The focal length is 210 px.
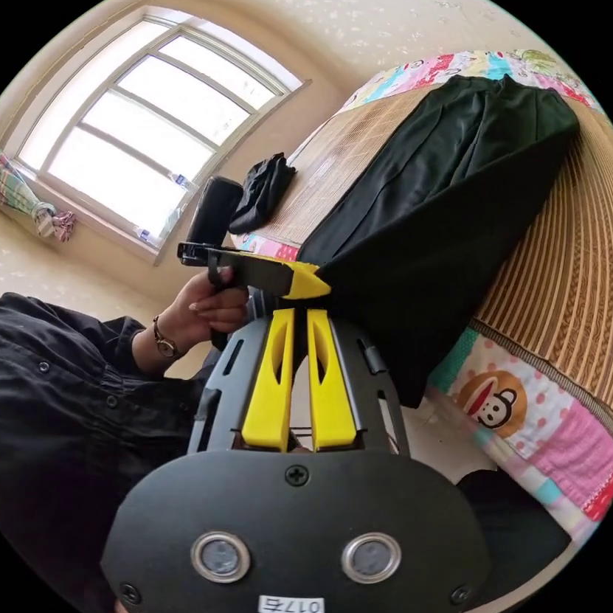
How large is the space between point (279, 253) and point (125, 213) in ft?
5.459

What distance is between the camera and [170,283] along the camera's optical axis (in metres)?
1.495

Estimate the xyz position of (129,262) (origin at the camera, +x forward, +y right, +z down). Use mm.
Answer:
(1253, -1389, -366)

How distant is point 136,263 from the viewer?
4.218ft

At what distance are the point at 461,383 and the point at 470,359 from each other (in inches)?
1.01

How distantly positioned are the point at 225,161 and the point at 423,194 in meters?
1.626

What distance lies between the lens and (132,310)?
116.2 cm

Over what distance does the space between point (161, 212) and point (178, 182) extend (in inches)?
11.16

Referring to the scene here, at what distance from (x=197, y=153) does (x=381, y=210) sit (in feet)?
5.873

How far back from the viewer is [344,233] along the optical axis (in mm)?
349

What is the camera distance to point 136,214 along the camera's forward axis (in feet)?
4.074

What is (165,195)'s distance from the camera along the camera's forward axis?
1.300 m

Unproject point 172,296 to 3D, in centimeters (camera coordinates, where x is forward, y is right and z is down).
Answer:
(154.2, -114.1, -9.4)

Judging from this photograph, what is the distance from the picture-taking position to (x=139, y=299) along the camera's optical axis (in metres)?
1.312

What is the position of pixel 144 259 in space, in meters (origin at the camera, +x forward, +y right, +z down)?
(1.310, -1.273, -0.392)

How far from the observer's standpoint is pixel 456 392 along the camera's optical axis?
0.540ft

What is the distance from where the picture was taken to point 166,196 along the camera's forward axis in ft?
4.287

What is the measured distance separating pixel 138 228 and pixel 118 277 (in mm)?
429
